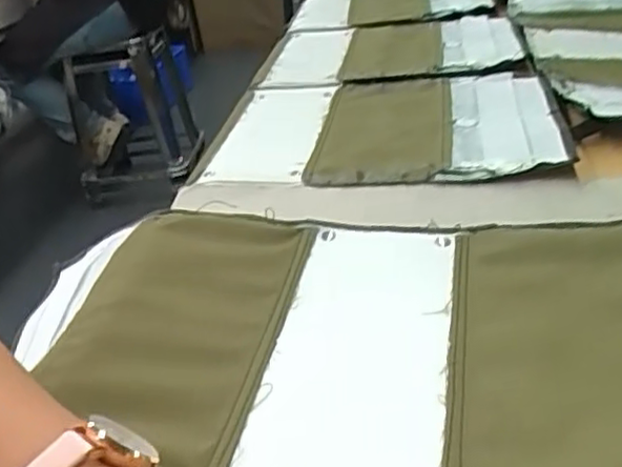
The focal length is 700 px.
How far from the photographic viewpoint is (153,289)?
1.337ft

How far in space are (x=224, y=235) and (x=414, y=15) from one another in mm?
677

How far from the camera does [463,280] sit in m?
0.40

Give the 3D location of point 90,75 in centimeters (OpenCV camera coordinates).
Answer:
(-71.1, -51.2, 230.8)

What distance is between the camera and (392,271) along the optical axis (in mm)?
476

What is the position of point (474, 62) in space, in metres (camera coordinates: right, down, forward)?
(0.182, -0.190, 0.773)

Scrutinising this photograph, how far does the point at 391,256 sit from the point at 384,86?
1.138 ft

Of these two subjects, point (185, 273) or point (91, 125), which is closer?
point (185, 273)

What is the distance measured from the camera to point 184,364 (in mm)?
361

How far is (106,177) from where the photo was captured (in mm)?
2352

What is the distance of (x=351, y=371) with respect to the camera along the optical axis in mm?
526

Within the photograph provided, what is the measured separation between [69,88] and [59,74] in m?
0.06

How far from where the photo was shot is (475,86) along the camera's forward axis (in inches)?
28.31

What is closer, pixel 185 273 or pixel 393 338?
pixel 185 273

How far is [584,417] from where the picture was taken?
11.57 inches

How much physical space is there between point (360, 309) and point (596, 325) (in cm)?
18.7

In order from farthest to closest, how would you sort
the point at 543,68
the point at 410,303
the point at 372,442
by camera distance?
the point at 543,68 → the point at 372,442 → the point at 410,303

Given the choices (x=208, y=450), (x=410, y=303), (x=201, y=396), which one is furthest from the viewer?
(x=410, y=303)

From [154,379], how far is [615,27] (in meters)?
0.73

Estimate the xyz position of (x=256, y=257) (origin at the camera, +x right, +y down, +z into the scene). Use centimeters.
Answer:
(-3.4, 1.5, 43.8)

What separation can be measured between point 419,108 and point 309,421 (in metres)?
0.33

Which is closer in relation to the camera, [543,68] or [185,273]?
[185,273]

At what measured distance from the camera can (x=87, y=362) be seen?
14.14 inches
